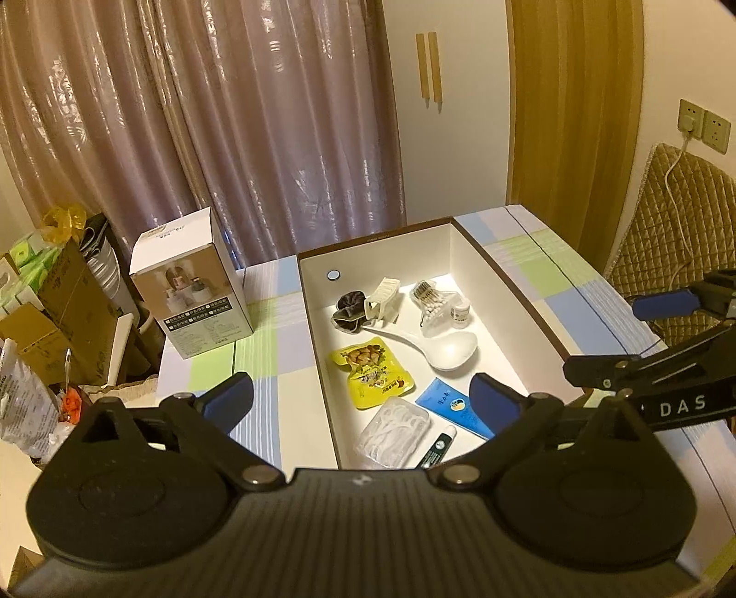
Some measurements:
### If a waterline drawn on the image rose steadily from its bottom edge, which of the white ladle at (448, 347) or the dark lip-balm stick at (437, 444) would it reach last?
the white ladle

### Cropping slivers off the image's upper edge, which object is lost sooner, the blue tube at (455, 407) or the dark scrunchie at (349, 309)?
the dark scrunchie

